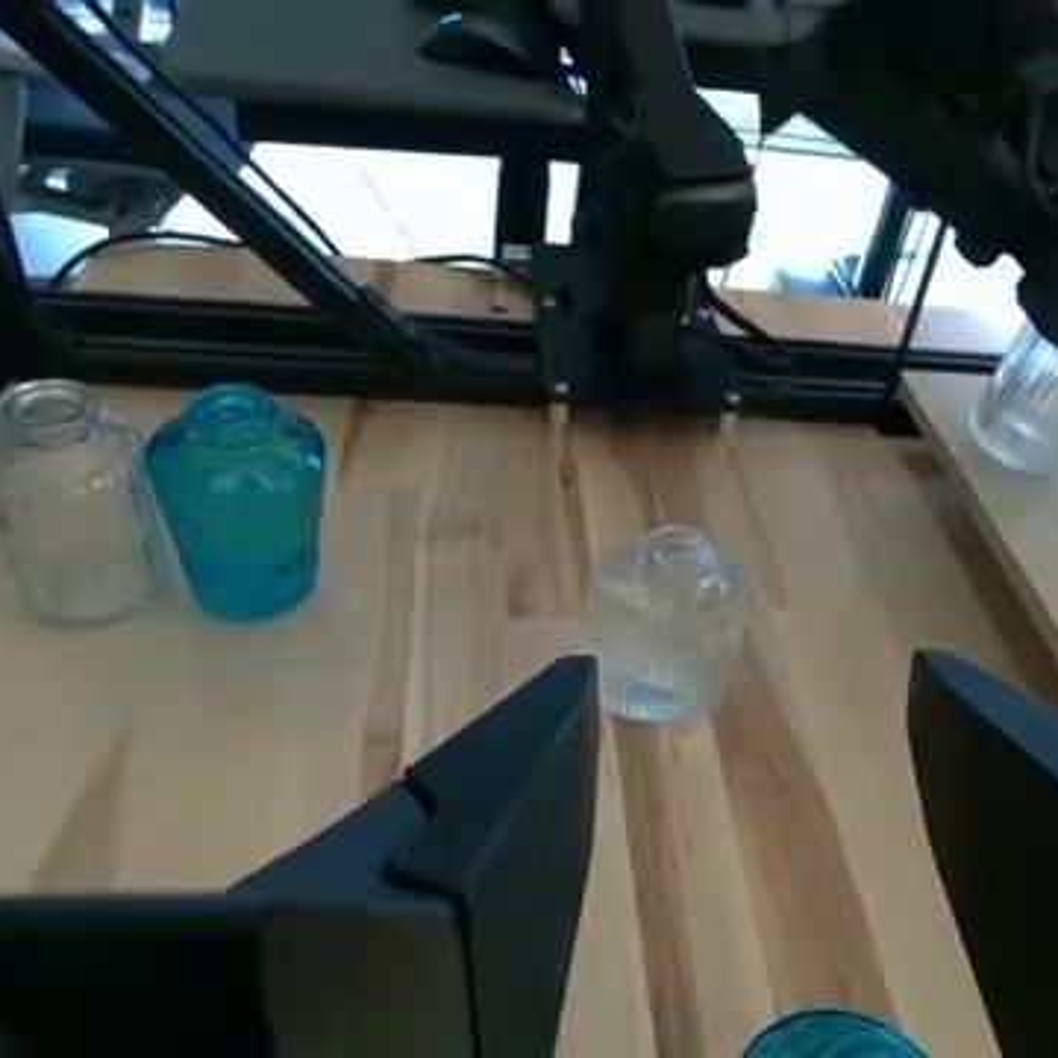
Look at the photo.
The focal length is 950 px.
length the blue vase located at (233, 456) please
Use meters. Return JSON.

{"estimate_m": 0.104}

How far is the blue vase located at (233, 456) from me, looking through this camera? Use meters. Return JSON.

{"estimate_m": 0.380}

